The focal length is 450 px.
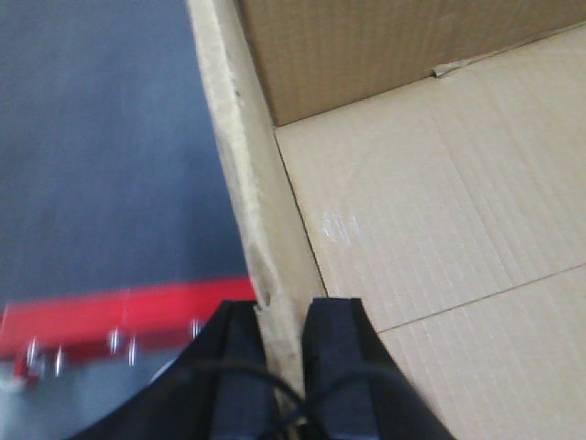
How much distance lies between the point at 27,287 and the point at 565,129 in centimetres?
49.4

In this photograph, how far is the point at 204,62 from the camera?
4.62 inches

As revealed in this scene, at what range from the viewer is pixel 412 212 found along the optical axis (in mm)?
297

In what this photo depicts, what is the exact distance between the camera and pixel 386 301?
0.902ft

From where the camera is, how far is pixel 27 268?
470 millimetres

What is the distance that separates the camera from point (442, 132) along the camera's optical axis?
31.4 cm

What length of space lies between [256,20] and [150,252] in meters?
0.30

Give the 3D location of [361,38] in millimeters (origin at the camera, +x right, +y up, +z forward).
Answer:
(46, 96, 268)

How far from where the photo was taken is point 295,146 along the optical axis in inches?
12.75

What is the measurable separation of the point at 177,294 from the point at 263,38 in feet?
0.90

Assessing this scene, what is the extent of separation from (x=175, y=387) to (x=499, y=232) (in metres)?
0.27

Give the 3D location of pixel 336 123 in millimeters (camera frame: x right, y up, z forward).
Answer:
(38, 56, 324)

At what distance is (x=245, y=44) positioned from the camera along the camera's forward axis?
226 millimetres

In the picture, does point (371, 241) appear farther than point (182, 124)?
No

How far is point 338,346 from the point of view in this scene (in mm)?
87

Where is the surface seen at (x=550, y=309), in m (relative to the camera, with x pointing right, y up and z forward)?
(0.159, -0.064, 0.270)

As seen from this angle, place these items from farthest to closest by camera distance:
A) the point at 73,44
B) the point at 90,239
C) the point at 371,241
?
the point at 73,44 > the point at 90,239 > the point at 371,241

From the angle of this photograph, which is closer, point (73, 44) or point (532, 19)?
point (532, 19)

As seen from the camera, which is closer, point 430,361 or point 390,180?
point 430,361

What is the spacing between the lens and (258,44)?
24.6cm

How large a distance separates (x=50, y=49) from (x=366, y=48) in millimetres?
538

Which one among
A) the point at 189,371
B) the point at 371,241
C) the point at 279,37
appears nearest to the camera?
the point at 189,371

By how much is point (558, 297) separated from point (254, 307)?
0.801 ft
